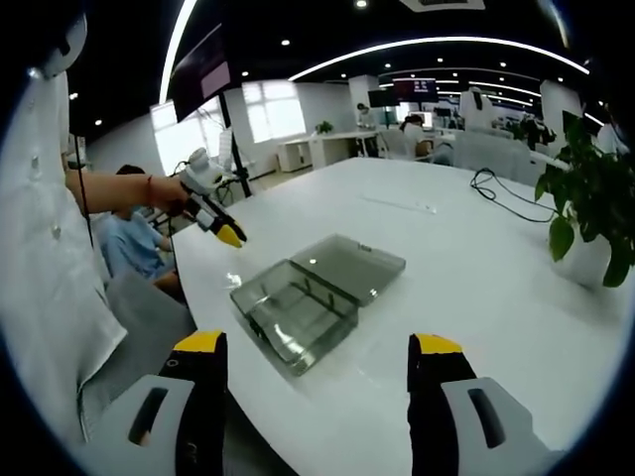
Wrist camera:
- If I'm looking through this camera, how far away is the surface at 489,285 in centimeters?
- 25.9 centimeters
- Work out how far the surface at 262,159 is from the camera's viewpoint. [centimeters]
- 497.6 centimeters
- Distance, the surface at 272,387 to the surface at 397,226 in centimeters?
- 41.9 centimeters
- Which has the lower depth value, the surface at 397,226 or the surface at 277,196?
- the surface at 397,226
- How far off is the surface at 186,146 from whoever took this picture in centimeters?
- 375.1 centimeters
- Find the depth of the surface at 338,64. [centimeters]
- 403.1 centimeters
